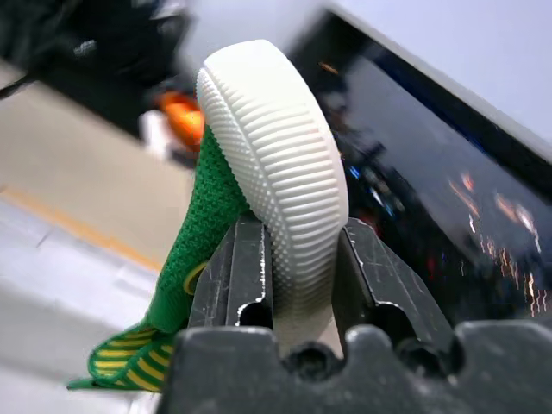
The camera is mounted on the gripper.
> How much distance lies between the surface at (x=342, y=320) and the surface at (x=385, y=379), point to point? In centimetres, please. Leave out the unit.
3
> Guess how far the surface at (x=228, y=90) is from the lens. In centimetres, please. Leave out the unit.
8
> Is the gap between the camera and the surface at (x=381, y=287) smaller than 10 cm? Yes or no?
Yes.
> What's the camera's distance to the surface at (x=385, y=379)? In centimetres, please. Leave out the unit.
5
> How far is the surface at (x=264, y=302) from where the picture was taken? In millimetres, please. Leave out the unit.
61
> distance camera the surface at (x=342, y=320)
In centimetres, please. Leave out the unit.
7
